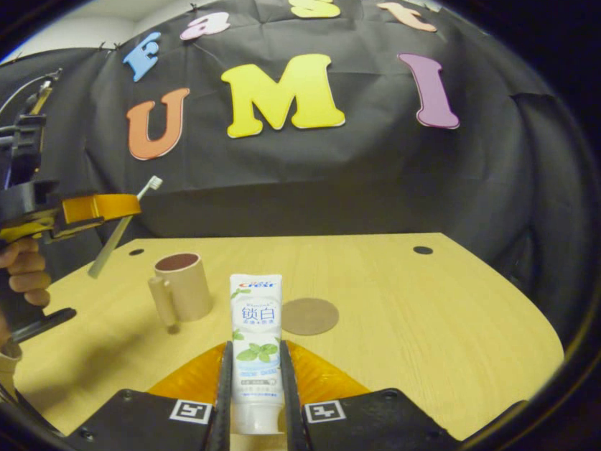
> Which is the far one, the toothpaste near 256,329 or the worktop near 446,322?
worktop
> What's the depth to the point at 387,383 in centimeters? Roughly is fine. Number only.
17
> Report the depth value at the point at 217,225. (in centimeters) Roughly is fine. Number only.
72
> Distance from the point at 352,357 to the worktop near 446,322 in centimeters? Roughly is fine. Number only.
16
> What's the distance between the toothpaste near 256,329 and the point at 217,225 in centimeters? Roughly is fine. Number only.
65
